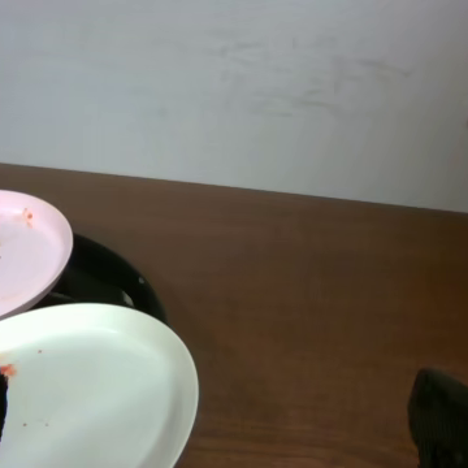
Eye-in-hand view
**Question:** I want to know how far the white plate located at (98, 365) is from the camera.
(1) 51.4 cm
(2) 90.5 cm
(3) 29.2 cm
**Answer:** 3

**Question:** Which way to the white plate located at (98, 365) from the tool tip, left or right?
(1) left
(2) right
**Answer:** 1

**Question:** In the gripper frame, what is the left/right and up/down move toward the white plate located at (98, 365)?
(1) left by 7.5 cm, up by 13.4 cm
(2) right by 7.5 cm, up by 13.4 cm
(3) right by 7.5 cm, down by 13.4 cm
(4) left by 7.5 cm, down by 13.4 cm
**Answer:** 4

